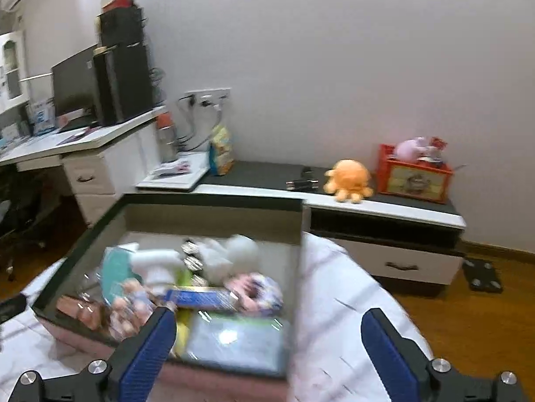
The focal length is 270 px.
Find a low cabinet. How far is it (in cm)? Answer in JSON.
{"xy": [382, 242], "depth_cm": 102.6}
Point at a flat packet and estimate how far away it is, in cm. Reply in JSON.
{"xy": [235, 341], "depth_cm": 21.1}
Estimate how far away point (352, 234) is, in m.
1.060
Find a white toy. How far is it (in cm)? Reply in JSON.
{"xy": [229, 253], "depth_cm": 27.8}
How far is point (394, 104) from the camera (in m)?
1.024
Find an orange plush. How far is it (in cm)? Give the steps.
Location: (347, 180)
Opposite edges: (347, 201), (351, 159)
Span in pixels = sqrt((351 - 347)^2 + (201 - 159)^2) = 42 px
Actual span ≈ 16.8 cm
Distance = focal length * actual span / span in pixels = 270 * 16.8 / 42 = 108.0 cm
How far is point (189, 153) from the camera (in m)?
1.366
